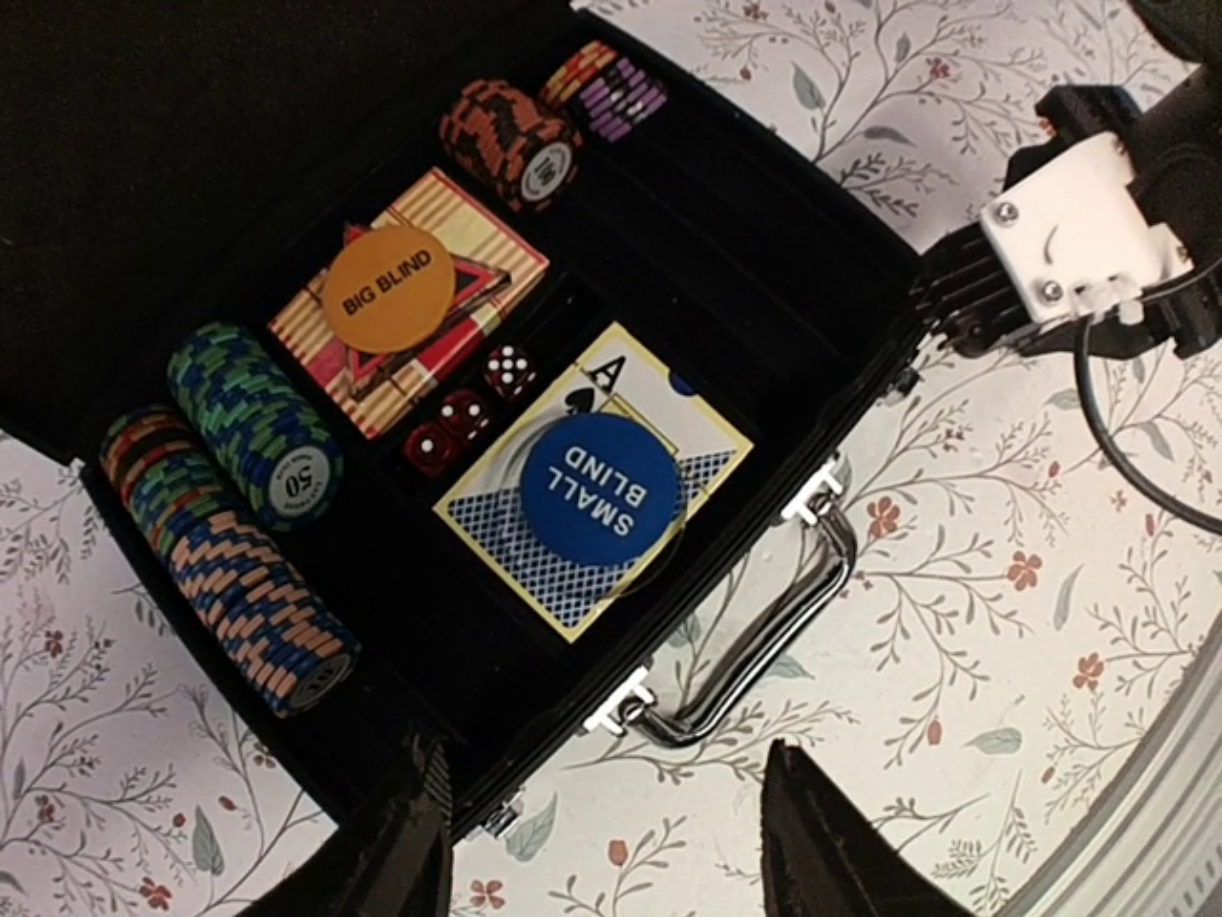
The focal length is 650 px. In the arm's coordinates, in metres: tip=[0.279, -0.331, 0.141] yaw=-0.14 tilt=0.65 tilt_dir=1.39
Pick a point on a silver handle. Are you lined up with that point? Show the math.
Silver handle: at (676, 730)
Where the gripper would land if lowered vertically: (598, 685)
Offset right in the picture ≈ 0.027 m
Offset up in the picture ≈ -0.019 m
Picture right, in the arm's axes = (cos(yaw), sin(yaw)) = (cos(-0.14), sin(-0.14)) = (0.990, -0.140)
Picture up, in the arm's axes = (-sin(yaw), cos(yaw)) = (0.140, 0.990)
Move = offset right × picture right + offset up × picture up = 0.027 × (0.990, -0.140) + (-0.019) × (0.140, 0.990) = (0.024, -0.023) m
New position = tip + move = (0.279, -0.331) + (0.024, -0.023) = (0.303, -0.354) m
Length of the move = √(0.024² + (-0.023)²) = 0.033 m
Lined up (within 0.02 m)? 0.033 ≥ 0.02, so no
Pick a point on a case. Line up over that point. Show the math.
Case: at (197, 157)
Where the gripper would land if lowered vertically: (598, 685)
Offset right in the picture ≈ -0.145 m
Offset up in the picture ≈ 0.172 m
Picture right, in the arm's axes = (cos(yaw), sin(yaw)) = (cos(-0.14), sin(-0.14)) = (0.990, -0.140)
Picture up, in the arm's axes = (-sin(yaw), cos(yaw)) = (0.140, 0.990)
Move = offset right × picture right + offset up × picture up = -0.145 × (0.990, -0.140) + 0.172 × (0.140, 0.990) = (-0.119, 0.191) m
New position = tip + move = (0.279, -0.331) + (-0.119, 0.191) = (0.160, -0.140) m
Length of the move = √((-0.119)² + 0.191²) = 0.225 m
Lined up already (within 0.02 m)? 0.225 ≥ 0.02, so no
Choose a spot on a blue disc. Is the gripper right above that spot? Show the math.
Blue disc: at (600, 478)
Where the gripper would land if lowered vertically: (598, 685)
Offset right in the picture ≈ 0.000 m
Offset up in the picture ≈ 0.064 m
Picture right, in the arm's axes = (cos(yaw), sin(yaw)) = (cos(-0.14), sin(-0.14)) = (0.990, -0.140)
Picture up, in the arm's axes = (-sin(yaw), cos(yaw)) = (0.140, 0.990)
Move = offset right × picture right + offset up × picture up = 0.000 × (0.990, -0.140) + 0.064 × (0.140, 0.990) = (0.009, 0.063) m
New position = tip + move = (0.279, -0.331) + (0.009, 0.063) = (0.288, -0.268) m
Length of the move = √(0.009² + 0.063²) = 0.064 m
Lined up (within 0.02 m)? 0.064 ≥ 0.02, so no
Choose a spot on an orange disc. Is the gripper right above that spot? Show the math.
Orange disc: at (388, 291)
Where the gripper would land if lowered vertically: (598, 685)
Offset right in the picture ≈ -0.072 m
Offset up in the picture ≈ 0.127 m
Picture right, in the arm's axes = (cos(yaw), sin(yaw)) = (cos(-0.14), sin(-0.14)) = (0.990, -0.140)
Picture up, in the arm's axes = (-sin(yaw), cos(yaw)) = (0.140, 0.990)
Move = offset right × picture right + offset up × picture up = -0.072 × (0.990, -0.140) + 0.127 × (0.140, 0.990) = (-0.053, 0.136) m
New position = tip + move = (0.279, -0.331) + (-0.053, 0.136) = (0.226, -0.195) m
Length of the move = √((-0.053)² + 0.136²) = 0.146 m
Lined up (within 0.02 m)? 0.146 ≥ 0.02, so no
